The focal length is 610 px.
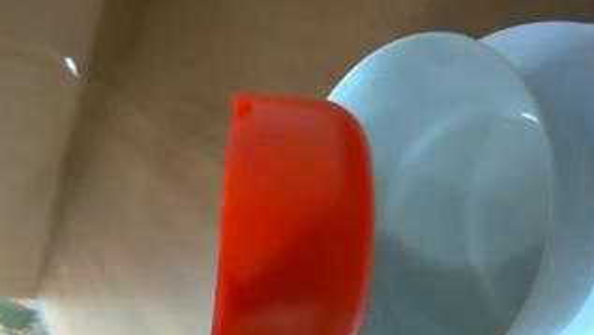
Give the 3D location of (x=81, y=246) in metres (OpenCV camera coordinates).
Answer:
(-0.294, 0.107, 0.799)

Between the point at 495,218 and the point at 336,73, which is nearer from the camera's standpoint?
the point at 495,218

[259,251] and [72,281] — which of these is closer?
[259,251]

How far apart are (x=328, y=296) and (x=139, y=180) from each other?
0.581m

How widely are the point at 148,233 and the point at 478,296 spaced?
1.433 ft

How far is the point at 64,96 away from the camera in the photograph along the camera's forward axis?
92.4 centimetres

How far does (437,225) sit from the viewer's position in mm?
248

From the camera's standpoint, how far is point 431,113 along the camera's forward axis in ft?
0.830

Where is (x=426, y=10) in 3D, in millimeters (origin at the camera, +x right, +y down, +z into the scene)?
(67, -84, 337)

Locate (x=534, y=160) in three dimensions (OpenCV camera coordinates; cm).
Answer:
(8.0, -0.2, 21.9)

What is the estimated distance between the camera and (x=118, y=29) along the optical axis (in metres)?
0.821

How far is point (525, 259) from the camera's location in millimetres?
215

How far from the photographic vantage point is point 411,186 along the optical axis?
10.24 inches

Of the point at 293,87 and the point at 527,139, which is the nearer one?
the point at 527,139

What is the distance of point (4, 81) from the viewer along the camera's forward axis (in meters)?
0.873

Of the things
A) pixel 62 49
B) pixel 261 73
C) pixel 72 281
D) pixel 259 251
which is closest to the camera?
pixel 259 251

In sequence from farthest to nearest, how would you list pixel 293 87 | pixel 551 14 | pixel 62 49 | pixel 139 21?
pixel 62 49 → pixel 139 21 → pixel 293 87 → pixel 551 14

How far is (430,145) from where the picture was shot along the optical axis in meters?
0.258

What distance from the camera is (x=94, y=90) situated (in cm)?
87.4

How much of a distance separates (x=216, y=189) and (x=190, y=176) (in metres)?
0.057

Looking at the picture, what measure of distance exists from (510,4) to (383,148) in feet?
0.314

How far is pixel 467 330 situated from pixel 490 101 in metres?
0.084

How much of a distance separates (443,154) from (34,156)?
0.822 m
